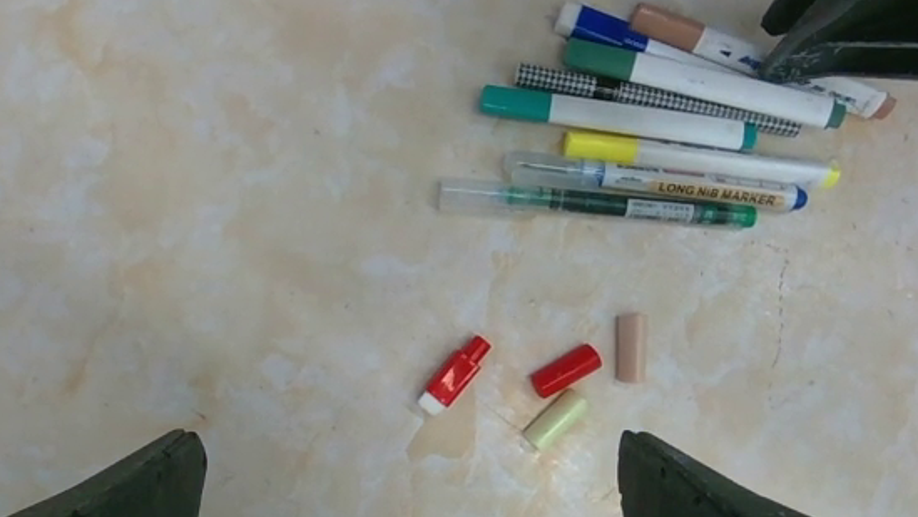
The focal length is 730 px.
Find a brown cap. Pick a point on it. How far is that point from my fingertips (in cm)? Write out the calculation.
Where the fingertips would meet: pixel (407, 453), depth: about 14.9 cm
Brown cap: pixel (659, 24), depth: about 31.4 cm
Ahead = object depth - fingertip depth = 31.4 - 14.9 = 16.5 cm
Right of the fingertips: about 11.0 cm
Down from the fingertips: about -16.6 cm
Total distance = sqrt(ahead^2 + right^2 + down^2) = sqrt(16.5^2 + 11.0^2 + (-16.6)^2) = 25.9 cm
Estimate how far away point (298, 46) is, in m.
0.325
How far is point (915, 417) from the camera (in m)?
0.330
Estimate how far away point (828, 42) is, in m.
0.272
